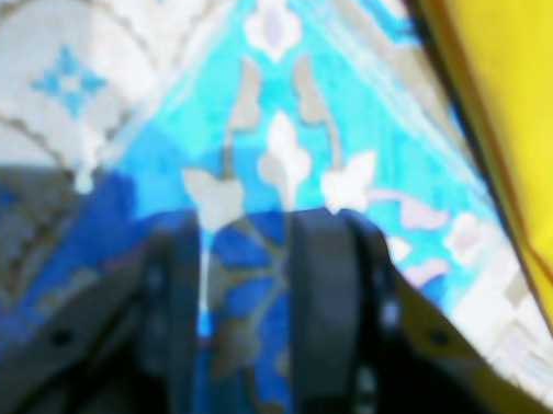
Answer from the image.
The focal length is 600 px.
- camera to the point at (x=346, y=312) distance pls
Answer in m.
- 0.085 m
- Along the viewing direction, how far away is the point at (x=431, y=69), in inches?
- 5.6 in
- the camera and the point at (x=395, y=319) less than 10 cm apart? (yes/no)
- Yes
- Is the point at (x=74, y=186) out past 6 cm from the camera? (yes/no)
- Yes
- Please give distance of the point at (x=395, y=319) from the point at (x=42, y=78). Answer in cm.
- 8.0 cm
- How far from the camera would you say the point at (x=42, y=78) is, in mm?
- 116 mm
